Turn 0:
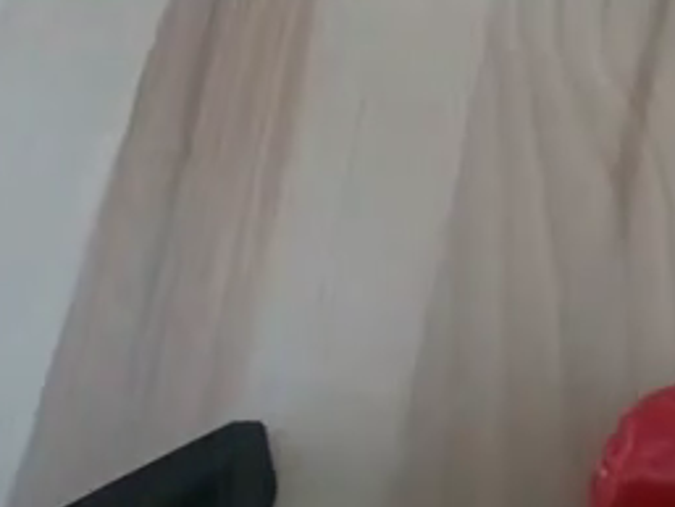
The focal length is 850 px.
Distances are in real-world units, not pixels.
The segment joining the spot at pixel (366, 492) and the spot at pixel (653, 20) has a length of 3.3 in.
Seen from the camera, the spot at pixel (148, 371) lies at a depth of 4.6 in.
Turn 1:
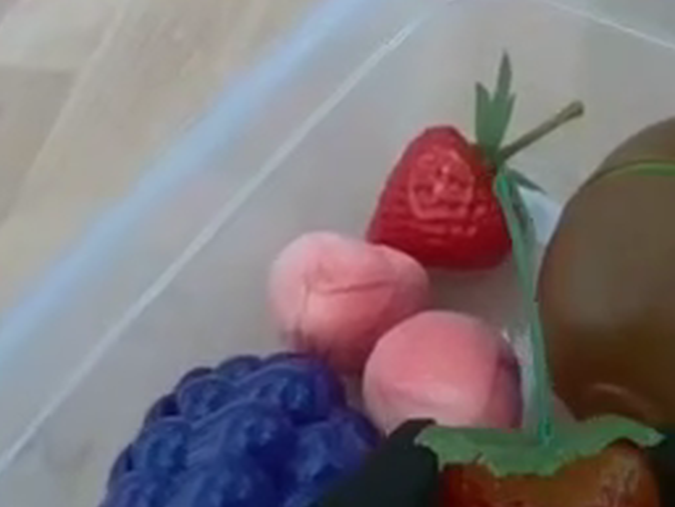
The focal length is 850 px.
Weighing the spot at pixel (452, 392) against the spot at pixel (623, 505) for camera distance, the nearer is the spot at pixel (623, 505).
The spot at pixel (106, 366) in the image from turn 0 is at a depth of 4.6 in.
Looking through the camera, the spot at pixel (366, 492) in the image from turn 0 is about 4.4 in away.
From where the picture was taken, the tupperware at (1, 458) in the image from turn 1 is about 7.6 in away.
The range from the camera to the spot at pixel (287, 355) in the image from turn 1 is 6.1 in.
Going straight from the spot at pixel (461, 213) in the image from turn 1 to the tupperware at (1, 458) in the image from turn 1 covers 4.4 in.
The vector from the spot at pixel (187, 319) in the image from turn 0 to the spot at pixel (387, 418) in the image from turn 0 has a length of 1.2 in.
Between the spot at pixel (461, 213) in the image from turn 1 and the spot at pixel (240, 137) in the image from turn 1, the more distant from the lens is the spot at pixel (240, 137) in the image from turn 1.
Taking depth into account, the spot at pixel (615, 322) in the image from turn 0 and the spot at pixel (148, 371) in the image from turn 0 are 2.5 in apart.
